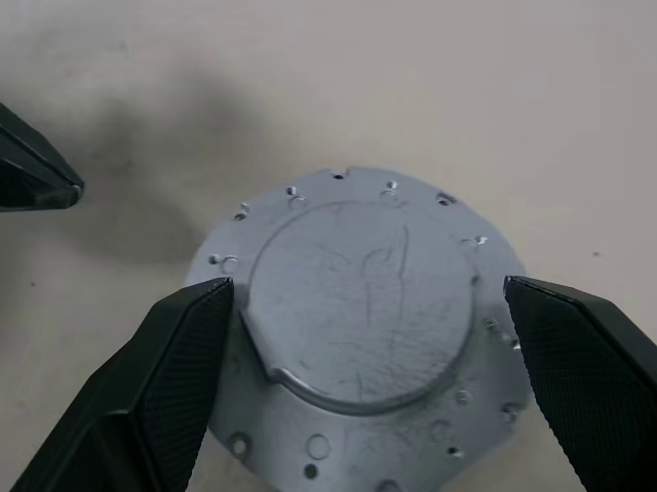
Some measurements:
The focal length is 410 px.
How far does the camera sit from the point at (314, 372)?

around 88 mm

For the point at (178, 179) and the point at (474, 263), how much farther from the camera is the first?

around 61 mm

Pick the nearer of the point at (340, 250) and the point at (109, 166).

the point at (340, 250)

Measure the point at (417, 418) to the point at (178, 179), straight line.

around 131 mm

